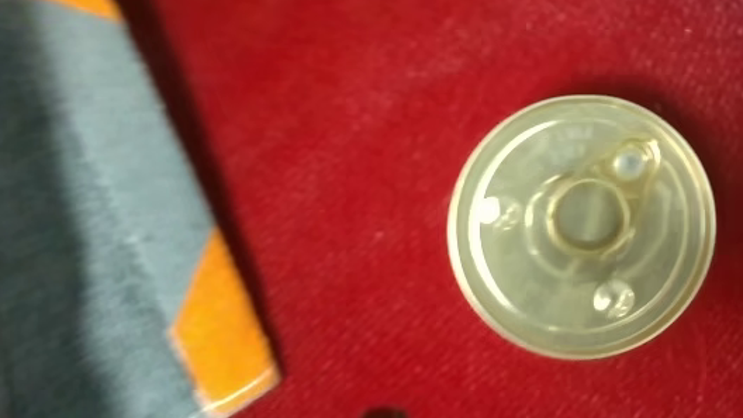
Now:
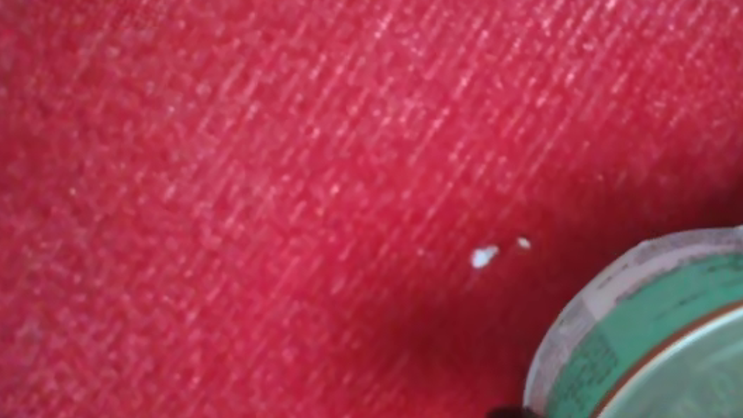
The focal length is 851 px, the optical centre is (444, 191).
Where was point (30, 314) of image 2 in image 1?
[262, 159]
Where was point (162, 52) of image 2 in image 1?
[342, 32]
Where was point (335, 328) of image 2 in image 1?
[414, 178]
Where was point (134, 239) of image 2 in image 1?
[318, 124]
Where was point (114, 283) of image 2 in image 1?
[306, 146]
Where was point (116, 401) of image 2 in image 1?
[299, 209]
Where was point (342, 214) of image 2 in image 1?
[422, 118]
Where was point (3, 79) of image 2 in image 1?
[265, 41]
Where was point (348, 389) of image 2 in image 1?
[418, 211]
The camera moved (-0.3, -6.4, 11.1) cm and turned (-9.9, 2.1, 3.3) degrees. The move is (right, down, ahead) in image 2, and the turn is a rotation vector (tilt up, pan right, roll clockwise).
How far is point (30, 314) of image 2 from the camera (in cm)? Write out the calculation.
Match in image 1: (262, 159)
Lens distortion: small
With the camera's turn undone = (262, 159) rotated by (9.9, -2.1, -3.3) degrees = (219, 20)
Parallax in y = 20 − 314 = -294 px
Pixels from centre = 20 − 191 = -171 px
Depth = (focal length × move down − pixels from centre × move ahead) ÷ parallax = (851 × (-6.4) − (-171) × 11.1) ÷ (-294) = (-5446.4 − (-1898.1)) ÷ (-294) = -3548.3 ÷ (-294) = 12.1 cm
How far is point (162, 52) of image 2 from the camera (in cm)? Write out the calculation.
Match in image 1: (342, 32)
Lens distortion: small
With the camera's turn undone = (342, 32) rotated by (9.9, -2.1, -3.3) degrees = (290, -121)
Parallax in y = -121 − 52 = -173 px
Pixels from centre = -121 − 191 = -312 px
Depth = (focal length × move down − pixels from centre × move ahead) ÷ parallax = (851 × (-6.4) − (-312) × 11.1) ÷ (-173) = (-5446.4 − (-3463.2)) ÷ (-173) = -1983.2 ÷ (-173) = 11.5 cm
